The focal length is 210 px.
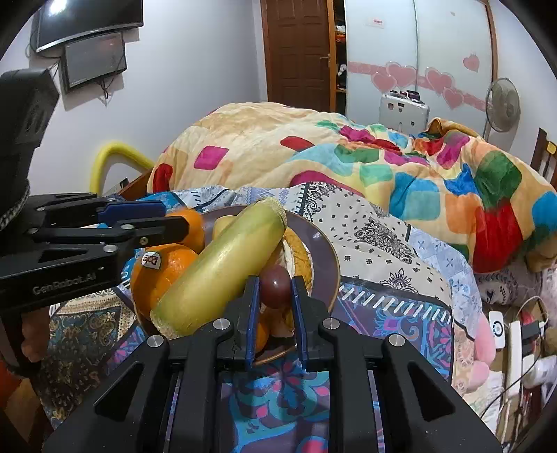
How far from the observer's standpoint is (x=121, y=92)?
853 millimetres

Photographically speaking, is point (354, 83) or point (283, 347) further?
point (354, 83)

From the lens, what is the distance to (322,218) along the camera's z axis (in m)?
0.322

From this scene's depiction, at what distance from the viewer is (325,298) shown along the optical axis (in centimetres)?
15.7

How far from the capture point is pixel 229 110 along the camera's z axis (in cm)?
67.8

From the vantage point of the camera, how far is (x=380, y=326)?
0.150 meters

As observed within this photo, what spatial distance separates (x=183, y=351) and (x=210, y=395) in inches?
0.99

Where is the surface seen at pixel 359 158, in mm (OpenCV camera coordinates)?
(222, -186, 498)

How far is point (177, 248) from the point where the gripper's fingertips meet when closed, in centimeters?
7.5

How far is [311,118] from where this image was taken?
0.744 metres

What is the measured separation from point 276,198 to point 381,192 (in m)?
0.207

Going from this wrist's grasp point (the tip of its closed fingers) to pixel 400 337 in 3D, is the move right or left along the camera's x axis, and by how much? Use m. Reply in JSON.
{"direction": "right", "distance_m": 0.045}

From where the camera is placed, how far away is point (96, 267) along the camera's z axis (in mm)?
66

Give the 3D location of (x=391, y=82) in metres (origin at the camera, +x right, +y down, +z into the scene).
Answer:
(0.990, -1.228, 1.258)

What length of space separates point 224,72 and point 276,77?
0.780m

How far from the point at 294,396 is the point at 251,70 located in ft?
9.055

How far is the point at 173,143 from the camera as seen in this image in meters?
0.639

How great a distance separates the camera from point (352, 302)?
0.172 metres

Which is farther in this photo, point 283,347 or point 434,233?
point 434,233

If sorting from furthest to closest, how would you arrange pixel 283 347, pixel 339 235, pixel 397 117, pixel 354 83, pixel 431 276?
pixel 354 83
pixel 397 117
pixel 339 235
pixel 431 276
pixel 283 347

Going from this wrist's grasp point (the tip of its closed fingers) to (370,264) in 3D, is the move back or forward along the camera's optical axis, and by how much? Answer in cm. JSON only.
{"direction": "forward", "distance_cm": 6.3}

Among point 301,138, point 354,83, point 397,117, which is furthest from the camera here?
point 354,83

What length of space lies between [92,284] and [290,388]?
0.137 m

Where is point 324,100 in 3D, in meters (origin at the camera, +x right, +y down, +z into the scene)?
(0.598, -1.485, 2.081)

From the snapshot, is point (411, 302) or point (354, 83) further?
point (354, 83)

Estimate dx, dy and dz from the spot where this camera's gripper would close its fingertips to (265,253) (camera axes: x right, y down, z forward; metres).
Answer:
(-0.005, -0.022, 0.006)

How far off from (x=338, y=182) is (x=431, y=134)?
769mm
